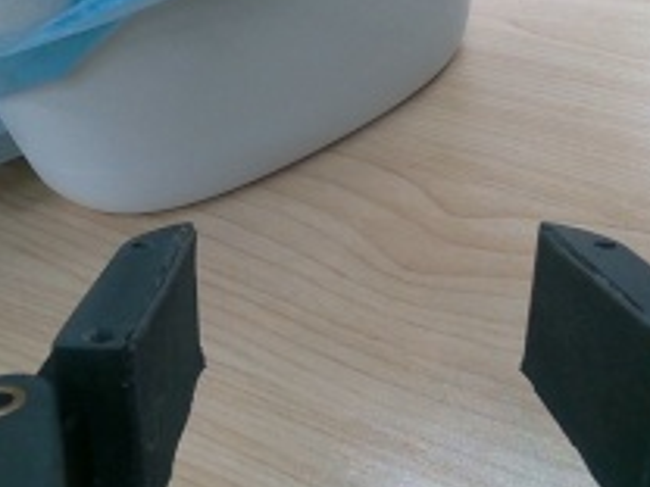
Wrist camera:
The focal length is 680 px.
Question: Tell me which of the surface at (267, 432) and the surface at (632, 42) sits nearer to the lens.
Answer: the surface at (267, 432)

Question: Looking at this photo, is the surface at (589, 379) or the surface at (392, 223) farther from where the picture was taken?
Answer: the surface at (392, 223)

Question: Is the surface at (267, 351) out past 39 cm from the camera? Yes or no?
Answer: no

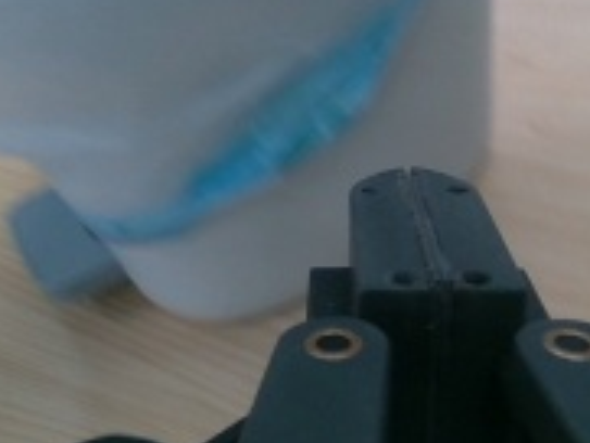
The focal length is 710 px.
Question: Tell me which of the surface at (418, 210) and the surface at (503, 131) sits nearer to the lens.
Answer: the surface at (418, 210)

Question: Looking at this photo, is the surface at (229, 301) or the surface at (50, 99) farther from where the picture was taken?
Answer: the surface at (229, 301)

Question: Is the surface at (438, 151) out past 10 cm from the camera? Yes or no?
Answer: yes

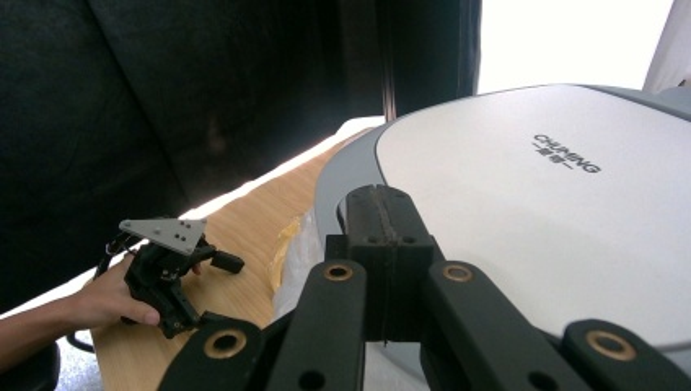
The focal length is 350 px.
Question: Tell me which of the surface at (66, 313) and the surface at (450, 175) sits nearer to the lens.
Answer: the surface at (450, 175)

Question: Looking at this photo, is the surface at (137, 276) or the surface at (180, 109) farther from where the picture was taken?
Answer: the surface at (180, 109)

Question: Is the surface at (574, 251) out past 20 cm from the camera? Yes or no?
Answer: no

